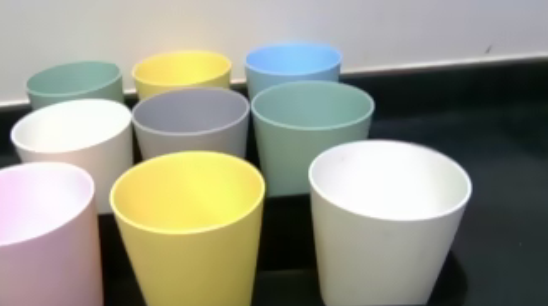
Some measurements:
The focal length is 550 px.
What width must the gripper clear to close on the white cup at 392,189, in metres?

I'd say 0.064 metres.

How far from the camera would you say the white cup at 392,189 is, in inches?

Looks like 11.4 inches.

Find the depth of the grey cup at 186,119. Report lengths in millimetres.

Maybe 369 millimetres.

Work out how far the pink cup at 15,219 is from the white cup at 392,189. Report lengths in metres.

roughly 0.202 metres

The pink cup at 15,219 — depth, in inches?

Looks like 11.5 inches.

